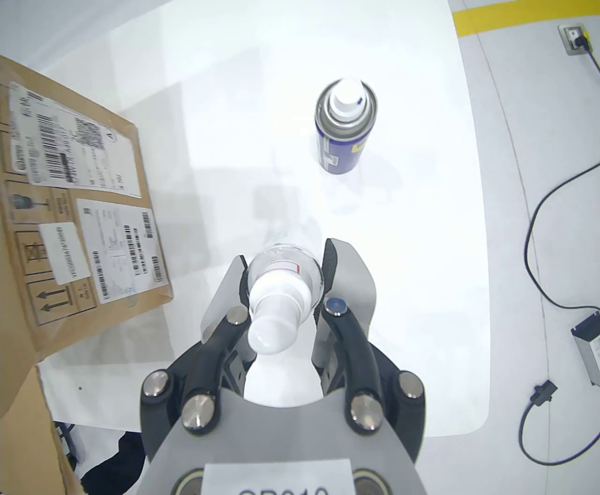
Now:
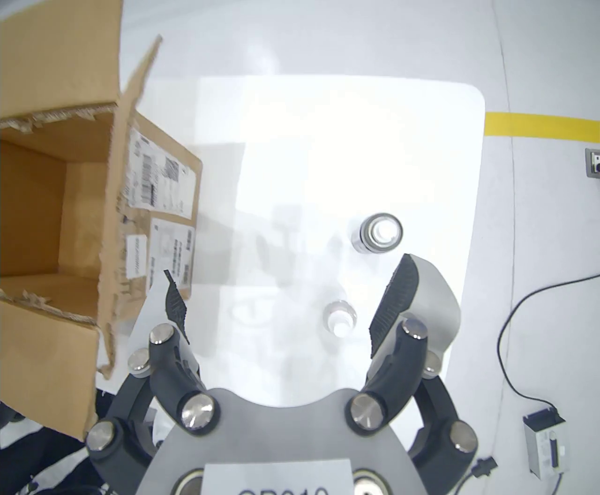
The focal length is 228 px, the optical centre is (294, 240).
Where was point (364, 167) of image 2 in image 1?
[314, 66]
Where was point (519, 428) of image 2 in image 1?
[569, 343]
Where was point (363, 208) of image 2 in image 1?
hidden
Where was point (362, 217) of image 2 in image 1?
hidden
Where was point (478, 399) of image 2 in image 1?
[520, 324]
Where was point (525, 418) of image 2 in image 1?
[573, 330]
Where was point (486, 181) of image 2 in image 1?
[468, 89]
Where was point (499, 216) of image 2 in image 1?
[492, 123]
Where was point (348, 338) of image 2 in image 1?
hidden
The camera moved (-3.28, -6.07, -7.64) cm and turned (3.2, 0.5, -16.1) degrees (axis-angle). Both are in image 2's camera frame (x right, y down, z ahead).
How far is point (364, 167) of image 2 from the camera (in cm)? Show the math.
Same point in image 1: (314, 66)
Lens distortion: too large to triangulate
Depth ≈ 33.3 cm
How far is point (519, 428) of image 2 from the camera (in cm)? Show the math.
Same point in image 1: (569, 343)
Lens distortion: too large to triangulate
Depth ≈ 73.0 cm
